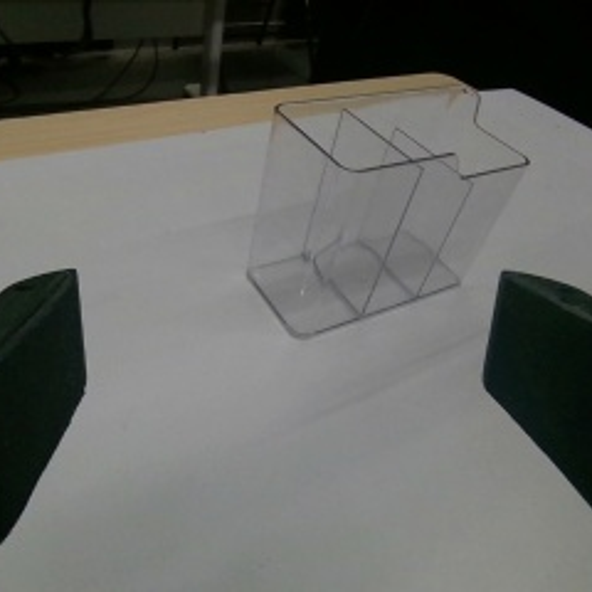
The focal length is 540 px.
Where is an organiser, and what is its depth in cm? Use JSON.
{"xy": [390, 178], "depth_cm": 22.4}
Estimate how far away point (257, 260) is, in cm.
29.5
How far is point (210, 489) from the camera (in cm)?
21.5
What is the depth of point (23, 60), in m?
1.85
